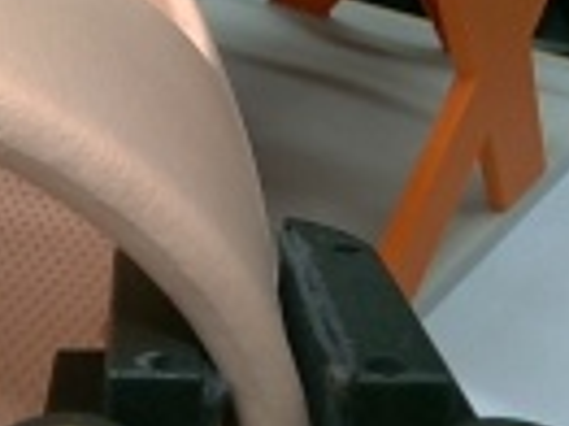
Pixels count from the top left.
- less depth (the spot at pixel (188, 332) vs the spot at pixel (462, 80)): The spot at pixel (188, 332)
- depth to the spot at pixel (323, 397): 8.1 centimeters
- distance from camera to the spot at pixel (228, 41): 49.1 centimeters
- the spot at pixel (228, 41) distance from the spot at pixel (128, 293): 41.6 centimeters
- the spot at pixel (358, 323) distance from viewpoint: 8.6 centimeters
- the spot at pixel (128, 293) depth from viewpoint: 8.7 centimeters
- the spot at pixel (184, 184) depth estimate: 8.0 centimeters
